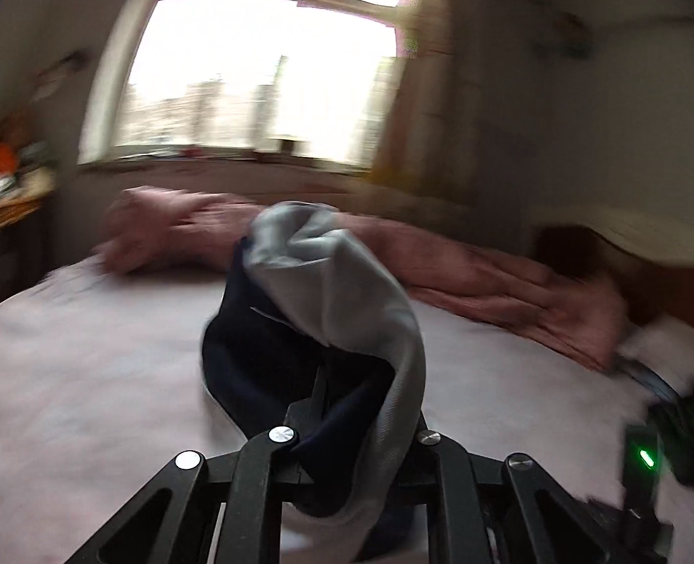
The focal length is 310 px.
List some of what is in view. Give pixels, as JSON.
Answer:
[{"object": "garment", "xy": [343, 289]}, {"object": "green light", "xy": [647, 458]}]

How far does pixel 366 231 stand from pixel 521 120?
1.226 m

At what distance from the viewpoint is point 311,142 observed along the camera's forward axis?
4.356 ft

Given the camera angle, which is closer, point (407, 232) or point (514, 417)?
point (514, 417)

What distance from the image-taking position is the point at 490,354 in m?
0.618

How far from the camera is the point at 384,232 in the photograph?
104.1 cm

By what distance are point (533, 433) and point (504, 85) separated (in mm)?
1710

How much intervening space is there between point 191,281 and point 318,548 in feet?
2.404

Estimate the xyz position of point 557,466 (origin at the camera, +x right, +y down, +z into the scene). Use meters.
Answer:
(0.285, 0.244, 0.284)

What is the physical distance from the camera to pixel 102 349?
373 millimetres

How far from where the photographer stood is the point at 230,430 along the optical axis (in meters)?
0.301

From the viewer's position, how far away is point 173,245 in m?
0.768

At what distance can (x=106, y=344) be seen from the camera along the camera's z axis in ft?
1.270

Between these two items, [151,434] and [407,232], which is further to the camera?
[407,232]

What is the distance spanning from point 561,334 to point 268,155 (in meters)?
1.230

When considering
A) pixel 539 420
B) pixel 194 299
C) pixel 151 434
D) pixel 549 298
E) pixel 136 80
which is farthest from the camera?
pixel 136 80

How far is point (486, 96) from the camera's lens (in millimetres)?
1269

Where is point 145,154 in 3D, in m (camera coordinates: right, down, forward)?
(-0.879, -0.571, 1.044)
